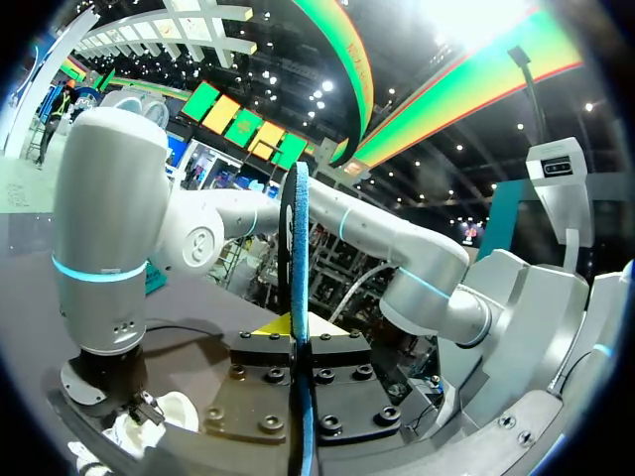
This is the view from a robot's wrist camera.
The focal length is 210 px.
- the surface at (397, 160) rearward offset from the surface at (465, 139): 212 centimeters
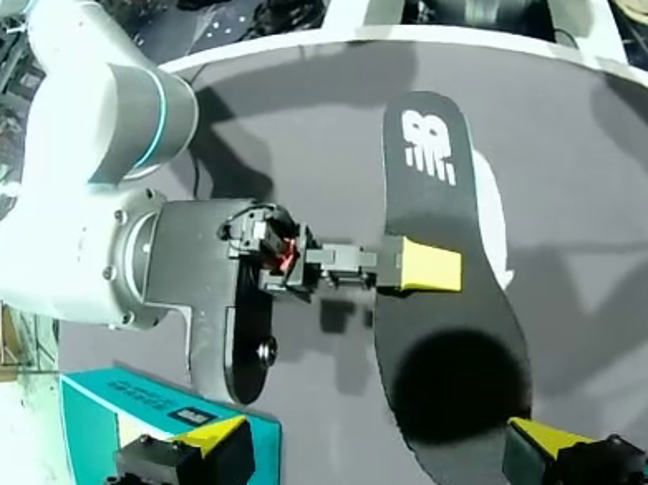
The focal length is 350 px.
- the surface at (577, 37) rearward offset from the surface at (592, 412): 31 centimeters
